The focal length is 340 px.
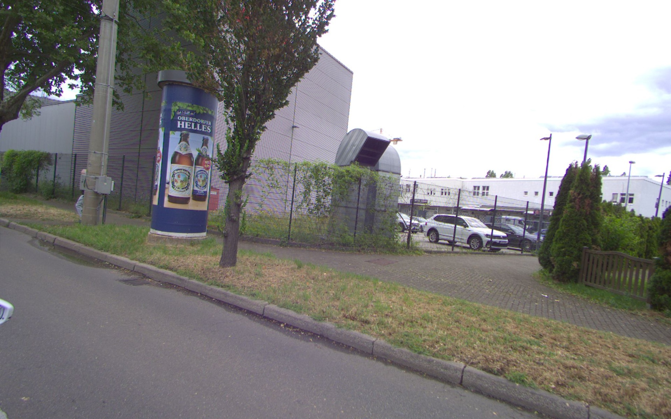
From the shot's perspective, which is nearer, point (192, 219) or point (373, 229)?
point (192, 219)

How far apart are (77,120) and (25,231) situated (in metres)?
19.6

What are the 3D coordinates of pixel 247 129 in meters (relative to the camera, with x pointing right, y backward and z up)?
(-1.65, -6.34, 1.59)

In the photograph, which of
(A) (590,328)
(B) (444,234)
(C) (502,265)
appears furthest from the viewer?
(B) (444,234)

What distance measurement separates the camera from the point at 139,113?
20.7 m

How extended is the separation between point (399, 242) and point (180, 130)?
8.24 m

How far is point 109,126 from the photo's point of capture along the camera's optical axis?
34.9 ft

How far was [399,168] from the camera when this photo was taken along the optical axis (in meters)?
14.2

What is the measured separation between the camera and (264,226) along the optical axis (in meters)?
12.7

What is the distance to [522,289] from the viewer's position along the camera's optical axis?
8.53 m

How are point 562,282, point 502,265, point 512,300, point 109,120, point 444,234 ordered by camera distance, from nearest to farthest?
1. point 512,300
2. point 562,282
3. point 109,120
4. point 502,265
5. point 444,234

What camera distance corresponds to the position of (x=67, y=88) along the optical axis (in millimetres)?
13534

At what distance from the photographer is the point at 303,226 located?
12678 mm

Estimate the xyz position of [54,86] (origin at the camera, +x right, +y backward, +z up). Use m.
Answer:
(-13.24, -16.17, 5.99)

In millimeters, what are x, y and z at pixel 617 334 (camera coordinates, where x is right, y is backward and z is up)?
(4104, -5042, -1626)

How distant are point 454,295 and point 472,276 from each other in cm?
314

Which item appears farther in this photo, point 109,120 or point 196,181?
point 109,120

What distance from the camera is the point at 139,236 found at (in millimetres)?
8757

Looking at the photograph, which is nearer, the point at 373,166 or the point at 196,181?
the point at 196,181

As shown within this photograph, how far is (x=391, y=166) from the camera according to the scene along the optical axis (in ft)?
45.8

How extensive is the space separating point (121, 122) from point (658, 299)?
26.1 m

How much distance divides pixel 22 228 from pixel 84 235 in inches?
119

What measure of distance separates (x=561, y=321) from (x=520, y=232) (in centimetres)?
1206
